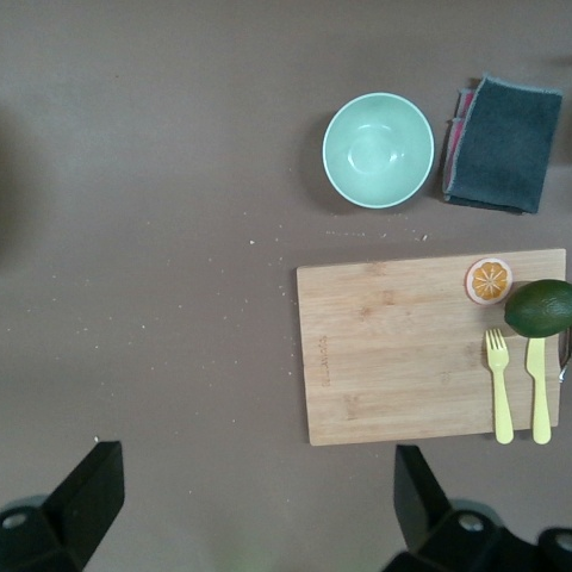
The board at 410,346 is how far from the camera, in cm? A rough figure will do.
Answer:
The camera is 58 cm from the board at 410,346.
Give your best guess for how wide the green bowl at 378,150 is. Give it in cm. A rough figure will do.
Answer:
I'd say 12 cm.
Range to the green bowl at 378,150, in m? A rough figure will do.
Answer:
0.53 m, roughly.
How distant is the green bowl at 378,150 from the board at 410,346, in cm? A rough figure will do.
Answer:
I get 24 cm.
